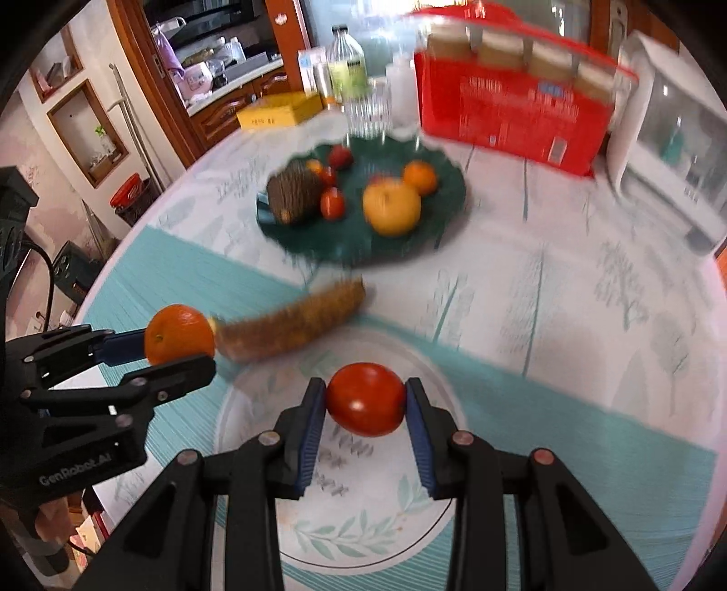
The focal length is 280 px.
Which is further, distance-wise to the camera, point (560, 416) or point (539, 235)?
point (539, 235)

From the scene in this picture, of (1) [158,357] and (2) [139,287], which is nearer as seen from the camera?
(1) [158,357]

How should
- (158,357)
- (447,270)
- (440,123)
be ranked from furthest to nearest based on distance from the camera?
(440,123), (447,270), (158,357)

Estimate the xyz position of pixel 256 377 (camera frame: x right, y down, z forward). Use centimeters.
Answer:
(-9.2, 5.5, 22.0)

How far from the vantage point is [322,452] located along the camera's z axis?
18.6 cm

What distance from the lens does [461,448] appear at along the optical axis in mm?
73

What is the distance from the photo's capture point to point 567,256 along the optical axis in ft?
0.777

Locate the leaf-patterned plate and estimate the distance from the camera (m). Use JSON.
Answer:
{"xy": [364, 541], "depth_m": 0.149}

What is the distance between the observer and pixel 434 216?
25.8 centimetres

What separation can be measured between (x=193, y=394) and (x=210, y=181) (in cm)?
38.0

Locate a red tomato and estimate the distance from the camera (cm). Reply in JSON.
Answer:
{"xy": [366, 399], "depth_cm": 10.5}

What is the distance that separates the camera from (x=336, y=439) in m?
0.189

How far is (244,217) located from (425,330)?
0.884 feet

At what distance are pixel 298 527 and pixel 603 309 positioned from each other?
13.24 inches

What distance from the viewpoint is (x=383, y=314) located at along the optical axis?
0.767 feet

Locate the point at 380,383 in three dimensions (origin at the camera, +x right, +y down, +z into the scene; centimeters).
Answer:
(0.6, 2.8, 10.9)

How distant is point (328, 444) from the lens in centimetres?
18.8

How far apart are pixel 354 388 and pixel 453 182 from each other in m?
0.263

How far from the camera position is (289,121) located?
0.450m
